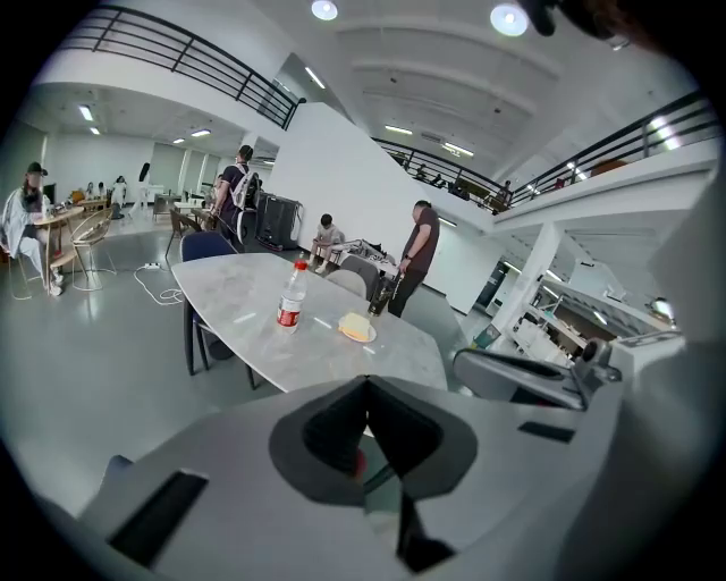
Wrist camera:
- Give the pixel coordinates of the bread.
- (356, 328)
